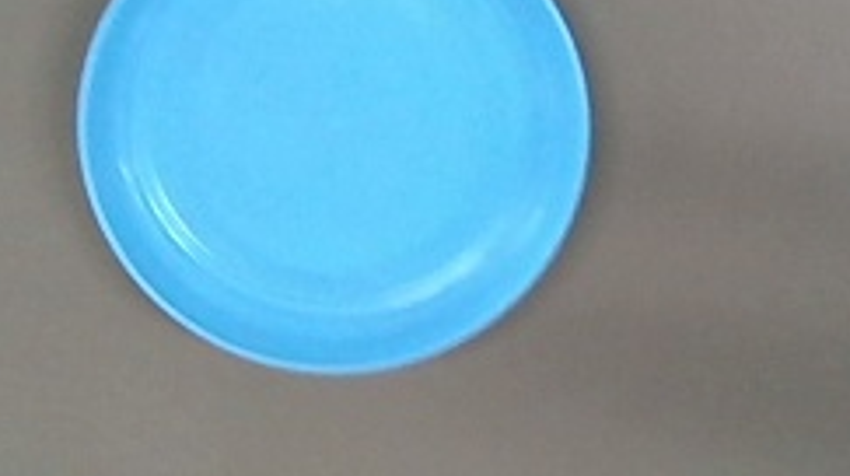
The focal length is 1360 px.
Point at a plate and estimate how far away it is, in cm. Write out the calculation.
Position in the image: (330, 92)
Edge pixels: (78, 126), (589, 126)
Size in the image = 589 - 78 = 511 px
True size ≈ 19.9 cm
Depth = focal length × true size / size in the image = 1360 × 19.9 / 511 = 53.0 cm
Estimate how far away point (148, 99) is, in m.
0.533
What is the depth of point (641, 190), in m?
0.564
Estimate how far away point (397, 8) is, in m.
0.536
